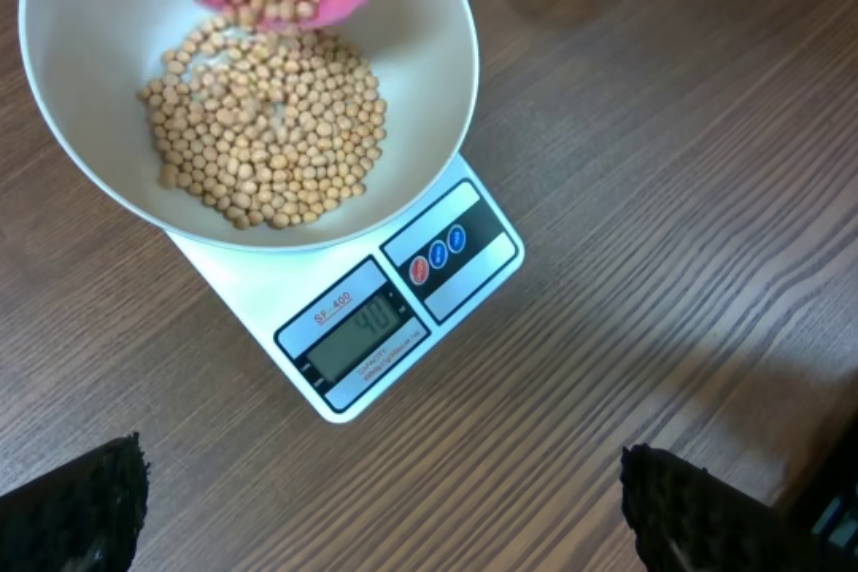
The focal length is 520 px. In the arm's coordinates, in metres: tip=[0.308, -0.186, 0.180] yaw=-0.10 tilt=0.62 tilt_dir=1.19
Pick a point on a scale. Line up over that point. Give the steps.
Scale: at (363, 343)
Going straight down, the gripper lands at: (327, 398)
Gap right in the image ≈ 0.018 m
Gap up in the image ≈ 0.028 m
Image right, in the arm's axes = (cos(yaw), sin(yaw)) = (cos(-0.10), sin(-0.10)) = (0.995, -0.100)
Image up, in the arm's axes = (-sin(yaw), cos(yaw)) = (0.100, 0.995)
Move = gap right × image right + gap up × image up = 0.018 × (0.995, -0.100) + 0.028 × (0.100, 0.995) = (0.021, 0.026) m
New position = tip + move = (0.308, -0.186) + (0.021, 0.026) = (0.329, -0.160) m
Length of the move = √(0.021² + 0.026²) = 0.033 m
Lined up to begin with (within 0.02 m)? 0.033 ≥ 0.02, so no
